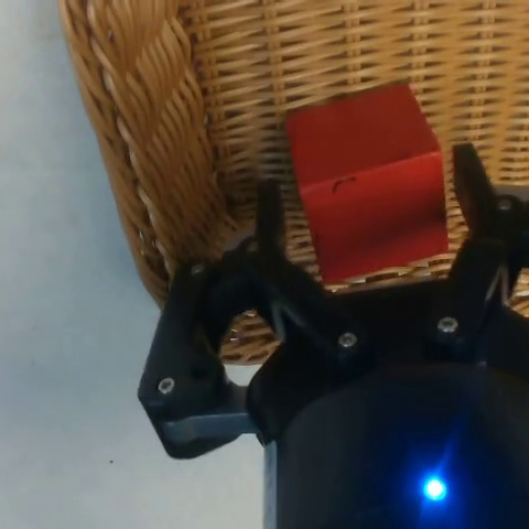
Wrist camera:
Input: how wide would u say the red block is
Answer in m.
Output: 0.049
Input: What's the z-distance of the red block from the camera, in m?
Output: 0.239
